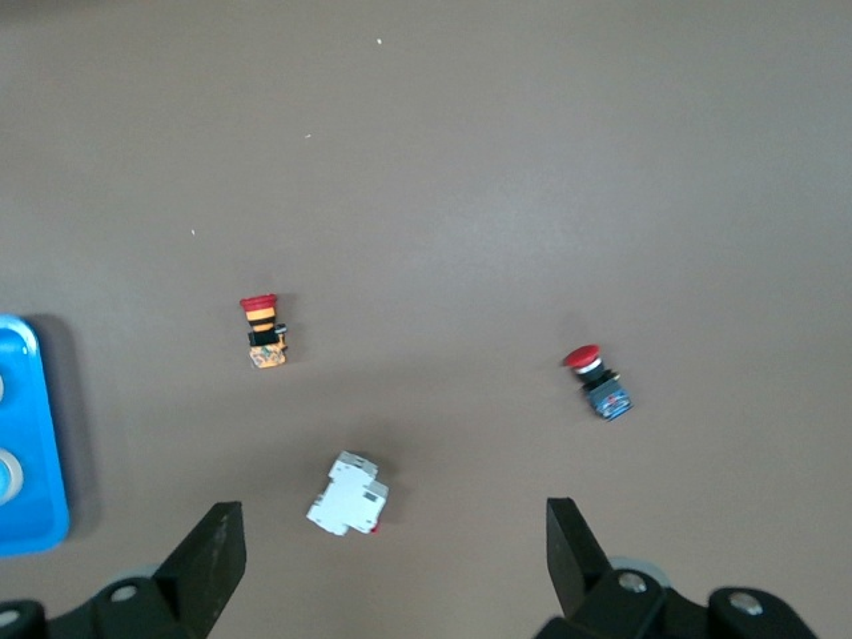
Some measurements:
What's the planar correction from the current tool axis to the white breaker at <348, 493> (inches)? left by 2.8, down by 6.6
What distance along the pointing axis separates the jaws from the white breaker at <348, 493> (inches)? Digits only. 14.6
